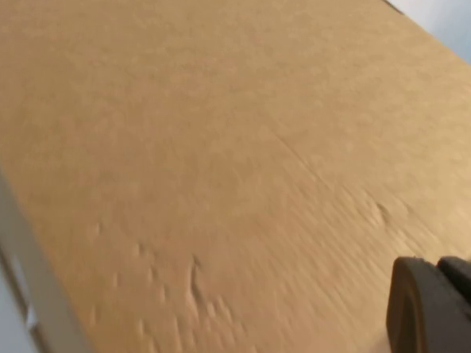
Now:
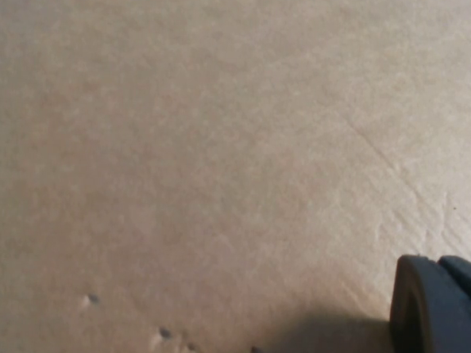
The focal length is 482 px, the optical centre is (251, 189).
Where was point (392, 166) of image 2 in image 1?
[302, 160]
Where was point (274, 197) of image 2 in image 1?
[217, 177]
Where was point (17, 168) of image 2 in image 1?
[58, 159]
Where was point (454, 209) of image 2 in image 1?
[343, 187]
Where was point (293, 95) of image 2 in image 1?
[237, 117]
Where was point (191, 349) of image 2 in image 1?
[156, 255]
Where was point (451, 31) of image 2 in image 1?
[362, 73]
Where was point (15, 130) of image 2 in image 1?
[57, 138]
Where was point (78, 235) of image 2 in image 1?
[92, 194]
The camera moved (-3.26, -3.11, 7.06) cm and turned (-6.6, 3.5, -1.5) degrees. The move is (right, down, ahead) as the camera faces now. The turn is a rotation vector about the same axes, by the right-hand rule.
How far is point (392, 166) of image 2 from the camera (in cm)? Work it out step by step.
In image 1: (302, 160)
Lens distortion: small
With the camera's turn undone = (302, 160) rotated by (6.6, -3.5, 1.5) degrees = (274, 105)
Disparity in x = 274 - 392 = -118 px
Pixels from centre = 274 - 251 = 23 px
Depth = (focal length * move right - pixels from centre * move ahead) / disparity = (482 * (-3.26) - 23 * 7.06) / (-118) = (-1571.32 - 162.38) / (-118) = -1733.7 / (-118) = 14.7 cm
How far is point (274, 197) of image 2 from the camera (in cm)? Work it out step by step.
In image 1: (217, 177)
Lens distortion: small
With the camera's turn undone = (217, 177) rotated by (6.6, -3.5, 1.5) degrees = (188, 119)
Disparity in x = 188 - 274 = -86 px
Pixels from centre = 188 - 251 = -63 px
Depth = (focal length * move right - pixels from centre * move ahead) / disparity = (482 * (-3.26) - (-63) * 7.06) / (-86) = (-1571.32 - (-444.78)) / (-86) = -1126.54 / (-86) = 13.1 cm
